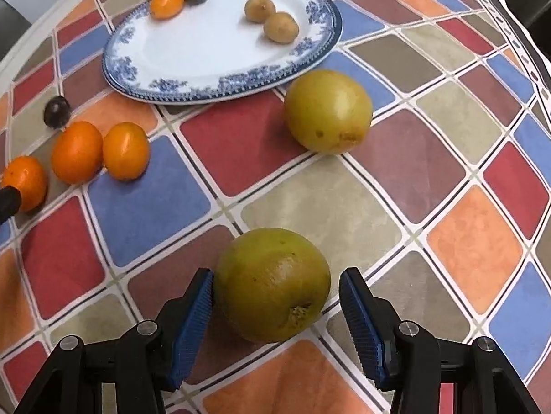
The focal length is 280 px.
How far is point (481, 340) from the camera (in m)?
0.061
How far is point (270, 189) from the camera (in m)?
0.159
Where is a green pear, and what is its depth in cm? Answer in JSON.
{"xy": [272, 284], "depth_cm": 9.6}
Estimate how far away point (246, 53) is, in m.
0.200
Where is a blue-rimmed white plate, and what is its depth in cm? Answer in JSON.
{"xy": [164, 89], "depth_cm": 17.4}
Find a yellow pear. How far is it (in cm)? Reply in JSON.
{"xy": [328, 111], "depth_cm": 13.1}
